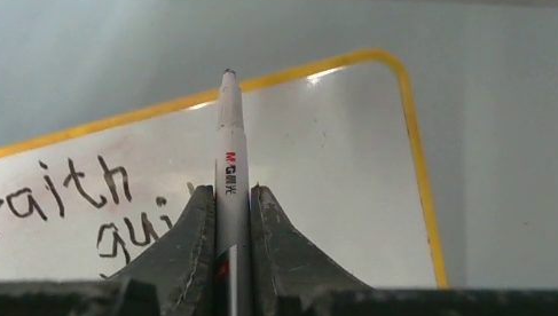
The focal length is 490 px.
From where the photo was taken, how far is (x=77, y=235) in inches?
11.47

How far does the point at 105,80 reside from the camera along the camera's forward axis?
52.8cm

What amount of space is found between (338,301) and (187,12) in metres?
0.56

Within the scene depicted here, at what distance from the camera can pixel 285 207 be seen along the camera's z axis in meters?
0.28

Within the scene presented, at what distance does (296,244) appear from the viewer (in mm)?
98

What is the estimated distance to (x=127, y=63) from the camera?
1.750 ft

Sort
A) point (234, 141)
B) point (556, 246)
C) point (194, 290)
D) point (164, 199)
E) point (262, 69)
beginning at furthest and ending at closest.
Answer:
point (262, 69) → point (556, 246) → point (164, 199) → point (234, 141) → point (194, 290)

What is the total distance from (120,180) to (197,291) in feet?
0.73

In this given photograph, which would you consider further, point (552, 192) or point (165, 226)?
point (552, 192)

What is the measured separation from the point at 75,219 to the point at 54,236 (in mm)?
19

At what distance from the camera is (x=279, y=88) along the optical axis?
0.858ft

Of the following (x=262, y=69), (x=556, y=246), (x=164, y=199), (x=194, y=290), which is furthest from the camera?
(x=262, y=69)

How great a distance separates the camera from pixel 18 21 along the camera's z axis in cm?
61.1

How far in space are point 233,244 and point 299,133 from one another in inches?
6.42

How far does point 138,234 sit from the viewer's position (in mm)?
291

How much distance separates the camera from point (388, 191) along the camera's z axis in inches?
11.05

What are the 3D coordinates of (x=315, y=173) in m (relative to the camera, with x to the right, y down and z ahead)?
(0.019, 0.008, 0.277)

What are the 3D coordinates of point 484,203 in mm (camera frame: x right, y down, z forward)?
(154, 34, 388)

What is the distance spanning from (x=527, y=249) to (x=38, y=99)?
49.6cm

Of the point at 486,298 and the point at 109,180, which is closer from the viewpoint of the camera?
the point at 486,298

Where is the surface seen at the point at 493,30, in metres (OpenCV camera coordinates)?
(0.195, -0.118, 0.464)

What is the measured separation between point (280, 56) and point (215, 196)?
0.39 meters

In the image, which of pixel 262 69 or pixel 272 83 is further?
pixel 262 69
